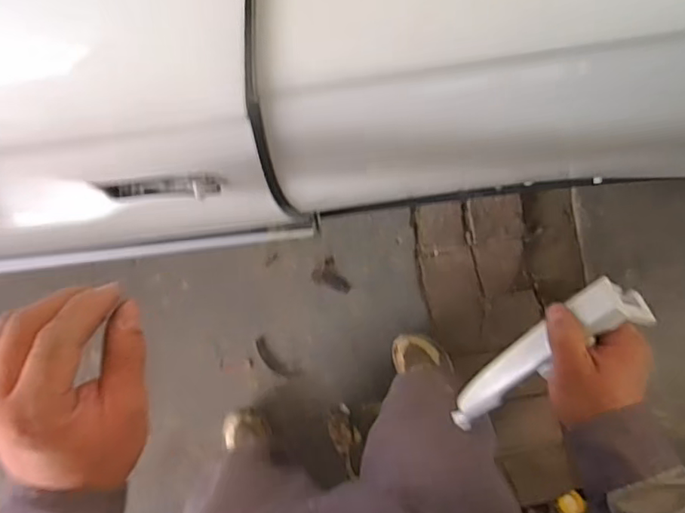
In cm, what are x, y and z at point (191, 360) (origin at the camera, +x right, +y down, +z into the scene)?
(-32.8, 22.6, 123.9)

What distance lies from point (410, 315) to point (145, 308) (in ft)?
1.882

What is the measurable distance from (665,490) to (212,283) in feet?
3.267

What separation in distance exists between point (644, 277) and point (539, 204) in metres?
0.277

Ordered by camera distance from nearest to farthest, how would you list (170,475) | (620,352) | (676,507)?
(676,507) → (620,352) → (170,475)

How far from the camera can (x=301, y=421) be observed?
1232 mm

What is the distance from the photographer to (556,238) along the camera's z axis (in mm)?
1276

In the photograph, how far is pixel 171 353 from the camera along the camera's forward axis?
1.237 metres

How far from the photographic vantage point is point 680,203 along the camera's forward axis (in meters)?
1.228

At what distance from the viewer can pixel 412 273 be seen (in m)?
1.252

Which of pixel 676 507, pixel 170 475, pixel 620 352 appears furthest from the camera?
pixel 170 475

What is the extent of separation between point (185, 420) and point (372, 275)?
1.661ft

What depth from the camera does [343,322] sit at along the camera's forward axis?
125.1cm

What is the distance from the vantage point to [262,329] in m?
1.247

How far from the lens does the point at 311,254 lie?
1.241 metres

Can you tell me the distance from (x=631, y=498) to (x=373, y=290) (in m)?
0.860

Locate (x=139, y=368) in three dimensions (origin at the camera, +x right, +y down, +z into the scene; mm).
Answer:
(-113, 62, 319)

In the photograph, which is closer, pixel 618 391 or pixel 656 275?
pixel 618 391

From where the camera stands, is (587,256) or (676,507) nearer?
(676,507)

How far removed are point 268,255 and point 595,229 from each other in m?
0.719

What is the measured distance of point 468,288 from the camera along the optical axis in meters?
1.256

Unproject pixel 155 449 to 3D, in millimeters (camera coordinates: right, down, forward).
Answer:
(-392, 405, 1201)
